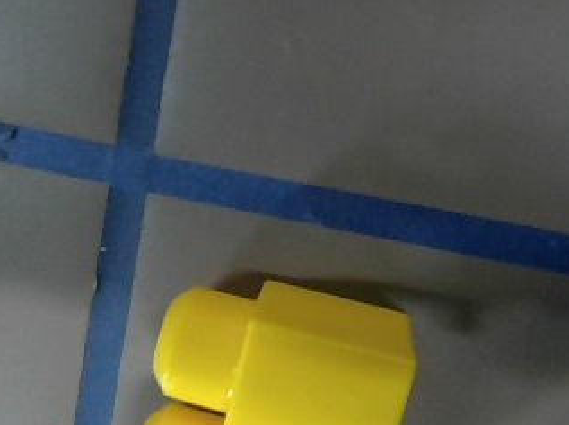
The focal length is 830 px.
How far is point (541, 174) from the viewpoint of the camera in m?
0.199

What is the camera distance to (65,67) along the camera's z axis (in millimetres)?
203

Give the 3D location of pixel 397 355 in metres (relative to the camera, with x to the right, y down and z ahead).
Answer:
(0.024, 0.030, 0.179)

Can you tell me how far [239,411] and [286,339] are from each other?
20 millimetres

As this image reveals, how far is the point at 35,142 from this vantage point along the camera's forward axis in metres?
0.208

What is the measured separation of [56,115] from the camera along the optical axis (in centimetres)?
20.6

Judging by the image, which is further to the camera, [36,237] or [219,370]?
[36,237]

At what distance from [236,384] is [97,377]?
0.055 metres

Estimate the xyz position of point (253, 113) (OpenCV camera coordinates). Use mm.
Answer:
(-7, -24, 202)

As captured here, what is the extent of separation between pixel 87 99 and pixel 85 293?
0.050m

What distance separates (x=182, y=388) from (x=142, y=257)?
3.8 centimetres

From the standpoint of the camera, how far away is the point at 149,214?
210 mm

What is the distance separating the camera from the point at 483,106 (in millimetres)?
197

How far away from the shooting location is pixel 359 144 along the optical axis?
201 mm

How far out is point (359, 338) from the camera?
18.2cm

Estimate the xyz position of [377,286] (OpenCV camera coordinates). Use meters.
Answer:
(0.023, 0.018, 0.209)

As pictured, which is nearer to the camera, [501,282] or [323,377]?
[323,377]

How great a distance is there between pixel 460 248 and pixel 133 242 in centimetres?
8.1

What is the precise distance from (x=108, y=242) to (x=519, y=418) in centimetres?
11.2

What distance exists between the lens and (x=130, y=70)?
0.663ft
